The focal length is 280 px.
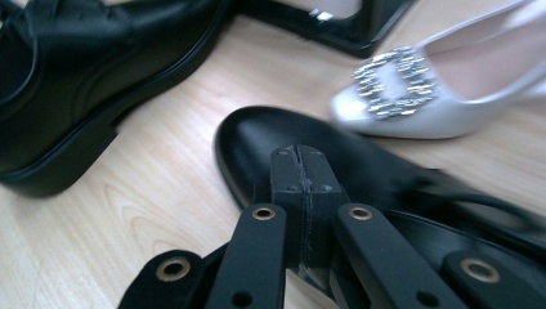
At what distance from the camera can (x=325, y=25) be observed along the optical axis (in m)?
0.273

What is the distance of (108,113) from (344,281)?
255mm

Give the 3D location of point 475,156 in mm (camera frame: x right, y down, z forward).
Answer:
(144, 2, 197)

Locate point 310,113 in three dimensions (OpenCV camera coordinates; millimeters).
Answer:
(33, -34, 240)

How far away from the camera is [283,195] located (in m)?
0.078

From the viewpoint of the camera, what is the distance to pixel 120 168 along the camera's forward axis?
247mm

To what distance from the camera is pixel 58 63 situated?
0.200 m

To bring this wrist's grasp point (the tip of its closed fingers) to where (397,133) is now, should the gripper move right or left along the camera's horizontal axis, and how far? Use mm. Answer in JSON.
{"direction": "right", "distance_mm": 80}

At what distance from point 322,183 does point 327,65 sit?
0.683 feet

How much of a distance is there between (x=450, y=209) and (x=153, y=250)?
19.0 cm

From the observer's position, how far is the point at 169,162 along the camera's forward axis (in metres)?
0.241

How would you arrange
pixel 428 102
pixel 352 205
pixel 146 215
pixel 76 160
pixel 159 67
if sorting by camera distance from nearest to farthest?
pixel 352 205 → pixel 428 102 → pixel 146 215 → pixel 76 160 → pixel 159 67

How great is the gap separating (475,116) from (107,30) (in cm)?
27.8

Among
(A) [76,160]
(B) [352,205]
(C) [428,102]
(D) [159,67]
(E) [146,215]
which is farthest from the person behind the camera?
(D) [159,67]

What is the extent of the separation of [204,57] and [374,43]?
0.168 meters

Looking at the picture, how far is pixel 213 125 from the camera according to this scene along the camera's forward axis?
0.252 m

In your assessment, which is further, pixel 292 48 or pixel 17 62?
pixel 292 48

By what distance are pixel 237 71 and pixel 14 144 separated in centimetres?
18.8

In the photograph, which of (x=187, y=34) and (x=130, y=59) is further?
(x=187, y=34)

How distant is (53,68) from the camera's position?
19.8cm

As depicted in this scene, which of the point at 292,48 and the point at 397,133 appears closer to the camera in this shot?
the point at 397,133

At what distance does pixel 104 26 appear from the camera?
22.0 cm

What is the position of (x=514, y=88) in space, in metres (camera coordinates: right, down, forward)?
(0.145, -0.039, 0.166)

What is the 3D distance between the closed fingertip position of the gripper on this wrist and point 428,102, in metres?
0.121

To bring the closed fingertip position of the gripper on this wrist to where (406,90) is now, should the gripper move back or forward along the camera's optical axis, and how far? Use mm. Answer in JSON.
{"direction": "forward", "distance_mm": 72}

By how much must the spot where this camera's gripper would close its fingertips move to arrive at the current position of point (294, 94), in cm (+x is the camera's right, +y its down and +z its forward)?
(1.1, -6.0, 14.0)

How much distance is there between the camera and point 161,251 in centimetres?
20.4
